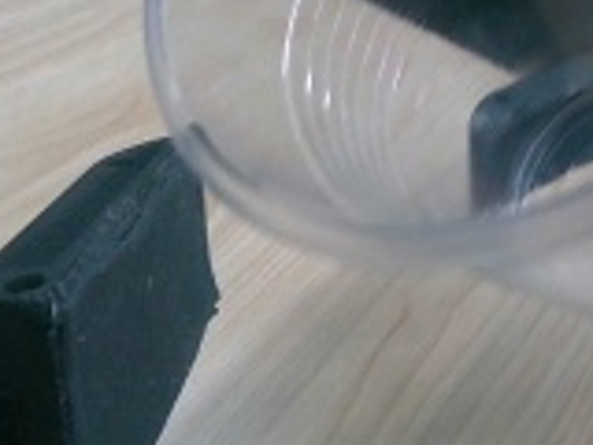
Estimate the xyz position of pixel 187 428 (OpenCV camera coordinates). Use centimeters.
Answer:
(-3.2, 6.2, 25.6)

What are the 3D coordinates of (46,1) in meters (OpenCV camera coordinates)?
(-0.127, -0.114, 0.430)

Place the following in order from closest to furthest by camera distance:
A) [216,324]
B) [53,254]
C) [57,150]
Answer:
[53,254] → [216,324] → [57,150]

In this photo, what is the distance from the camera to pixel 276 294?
0.305 meters

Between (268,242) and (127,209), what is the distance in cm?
23.9

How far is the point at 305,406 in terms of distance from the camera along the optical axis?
0.270m

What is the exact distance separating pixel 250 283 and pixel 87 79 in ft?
0.468

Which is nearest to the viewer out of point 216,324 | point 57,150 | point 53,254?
point 53,254

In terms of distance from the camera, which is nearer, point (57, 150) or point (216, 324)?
point (216, 324)

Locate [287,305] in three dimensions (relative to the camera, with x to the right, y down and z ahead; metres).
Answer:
(-0.002, 0.030, 0.301)

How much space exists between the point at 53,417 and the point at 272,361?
0.686 feet

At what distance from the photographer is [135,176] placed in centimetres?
9.4

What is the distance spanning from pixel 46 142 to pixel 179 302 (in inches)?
10.48

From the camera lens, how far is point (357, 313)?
305 millimetres

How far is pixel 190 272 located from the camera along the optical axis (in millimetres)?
100

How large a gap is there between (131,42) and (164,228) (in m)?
0.345

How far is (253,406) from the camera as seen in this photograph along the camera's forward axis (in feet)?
0.874

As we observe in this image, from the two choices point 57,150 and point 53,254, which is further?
point 57,150

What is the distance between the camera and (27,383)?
74 millimetres

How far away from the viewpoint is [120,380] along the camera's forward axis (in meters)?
0.083

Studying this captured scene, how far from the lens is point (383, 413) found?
0.272 m
